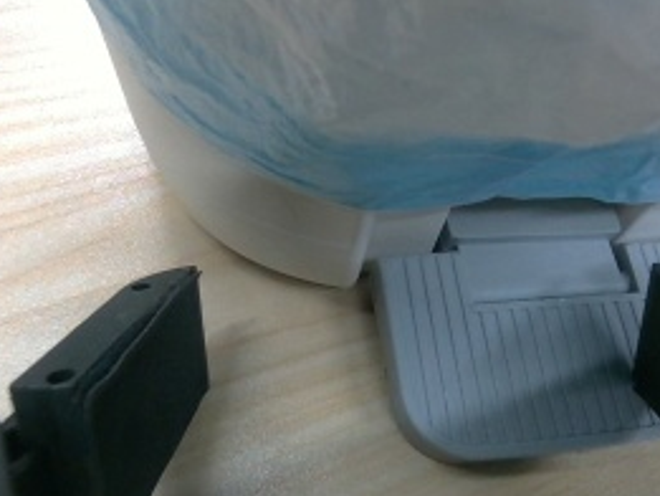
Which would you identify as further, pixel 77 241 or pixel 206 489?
pixel 77 241

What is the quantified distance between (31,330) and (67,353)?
0.053 meters

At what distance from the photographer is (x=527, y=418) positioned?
0.288ft

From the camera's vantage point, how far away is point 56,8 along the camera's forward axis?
158 mm

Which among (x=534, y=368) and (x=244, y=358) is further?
(x=244, y=358)

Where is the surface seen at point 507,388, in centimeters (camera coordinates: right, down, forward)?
(2.9, 2.3, 8.8)

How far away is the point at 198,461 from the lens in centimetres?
9.9

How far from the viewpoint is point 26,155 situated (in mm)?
131

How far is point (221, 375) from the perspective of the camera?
10.7cm

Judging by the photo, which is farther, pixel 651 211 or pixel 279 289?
pixel 279 289

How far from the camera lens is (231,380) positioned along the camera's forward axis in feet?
0.351

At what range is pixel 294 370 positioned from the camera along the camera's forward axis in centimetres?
10.9

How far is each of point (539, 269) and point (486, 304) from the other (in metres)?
0.013

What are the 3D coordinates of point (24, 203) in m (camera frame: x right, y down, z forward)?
(-0.066, -0.009, 0.124)

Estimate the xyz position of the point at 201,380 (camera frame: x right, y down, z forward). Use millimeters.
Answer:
(-21, 22, 91)

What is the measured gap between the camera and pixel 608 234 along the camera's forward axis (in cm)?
9.9

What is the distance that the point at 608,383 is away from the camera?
3.54 inches

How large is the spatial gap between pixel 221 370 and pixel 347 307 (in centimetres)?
2.9

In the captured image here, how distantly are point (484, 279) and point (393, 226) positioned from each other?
0.019 metres

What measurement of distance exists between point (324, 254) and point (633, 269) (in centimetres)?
5.8

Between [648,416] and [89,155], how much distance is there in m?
0.128
